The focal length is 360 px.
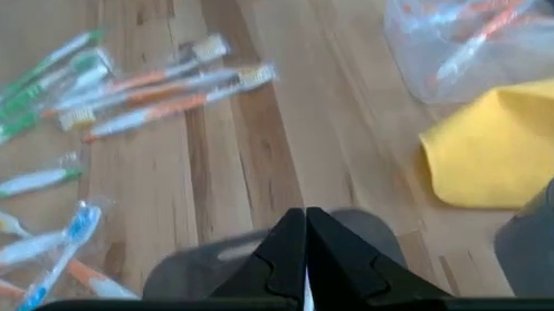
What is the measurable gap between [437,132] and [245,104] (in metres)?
0.170

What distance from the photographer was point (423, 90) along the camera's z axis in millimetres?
333

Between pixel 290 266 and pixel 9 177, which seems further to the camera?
pixel 9 177

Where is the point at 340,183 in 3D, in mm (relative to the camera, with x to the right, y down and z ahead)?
(52, 23, 301)

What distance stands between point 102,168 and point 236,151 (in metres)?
0.119

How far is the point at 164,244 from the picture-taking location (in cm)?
28.0

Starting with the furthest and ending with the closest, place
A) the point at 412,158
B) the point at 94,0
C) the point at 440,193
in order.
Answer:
the point at 94,0, the point at 412,158, the point at 440,193

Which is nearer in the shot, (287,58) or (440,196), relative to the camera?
(440,196)

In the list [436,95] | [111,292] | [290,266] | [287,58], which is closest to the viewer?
[290,266]

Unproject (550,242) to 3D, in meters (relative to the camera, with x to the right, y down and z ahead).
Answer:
(0.158, 0.050, 0.207)

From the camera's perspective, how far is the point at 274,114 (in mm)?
338

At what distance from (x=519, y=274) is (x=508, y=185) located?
0.072 metres

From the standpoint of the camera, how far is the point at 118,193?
0.993ft

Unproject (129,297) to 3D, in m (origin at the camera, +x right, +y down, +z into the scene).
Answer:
(-0.110, 0.105, 0.265)

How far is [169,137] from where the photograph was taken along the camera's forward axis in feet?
1.080

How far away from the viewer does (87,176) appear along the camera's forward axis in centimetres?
31.1

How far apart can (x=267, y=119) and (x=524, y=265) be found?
226mm

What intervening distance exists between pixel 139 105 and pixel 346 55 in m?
0.213

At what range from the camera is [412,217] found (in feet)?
0.931

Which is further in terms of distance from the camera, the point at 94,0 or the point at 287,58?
the point at 94,0

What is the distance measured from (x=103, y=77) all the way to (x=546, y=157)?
41.1cm

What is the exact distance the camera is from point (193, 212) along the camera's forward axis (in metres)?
0.293

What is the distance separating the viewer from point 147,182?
307 millimetres
